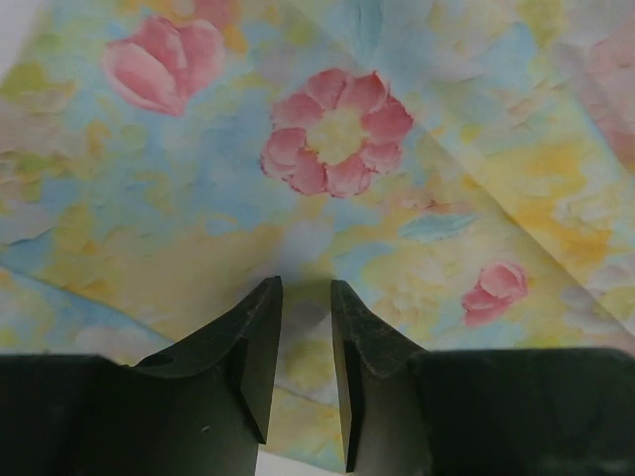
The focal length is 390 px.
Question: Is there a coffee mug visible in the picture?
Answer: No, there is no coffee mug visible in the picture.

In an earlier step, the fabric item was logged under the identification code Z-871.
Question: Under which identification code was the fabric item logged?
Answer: The fabric item was logged under the identification code Z-871.

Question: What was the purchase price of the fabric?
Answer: The photo cannot show that.

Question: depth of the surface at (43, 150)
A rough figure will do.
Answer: 5 inches.

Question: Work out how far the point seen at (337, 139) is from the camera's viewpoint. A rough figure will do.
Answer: 5 inches.

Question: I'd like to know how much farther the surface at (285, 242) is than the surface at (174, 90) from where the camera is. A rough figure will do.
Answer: 1 inch.

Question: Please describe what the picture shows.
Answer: The picture shows two dark gripper fingers in front of a pastel fabric patterned with pink flowers in yellow, blue and green tones.

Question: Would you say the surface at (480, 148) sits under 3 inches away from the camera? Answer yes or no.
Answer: No.

